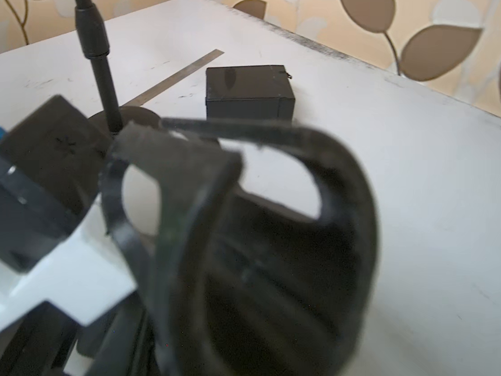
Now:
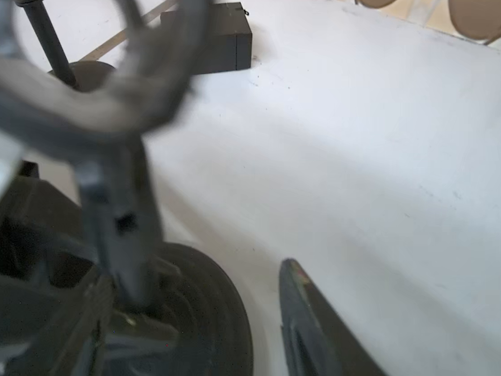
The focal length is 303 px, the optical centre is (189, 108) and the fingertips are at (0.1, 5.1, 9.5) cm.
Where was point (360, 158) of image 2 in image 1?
[404, 243]
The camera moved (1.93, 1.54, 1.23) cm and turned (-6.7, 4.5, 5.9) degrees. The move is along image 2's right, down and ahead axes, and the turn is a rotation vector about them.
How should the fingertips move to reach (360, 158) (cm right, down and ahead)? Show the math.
In image 1: (404, 243)
Lens distortion: small, but non-square pixels can throw off triangulation
Estimated depth ≈ 26.5 cm
Right of the camera ≈ 14.9 cm
Down from the camera ≈ 4.2 cm
Offset = (right, down, depth) - fingertips = (14.9, 4.2, 26.5) - (0.1, 5.1, 9.5) = (14.8, -0.9, 17.0) cm
Would closing now pinch that exact spot? no
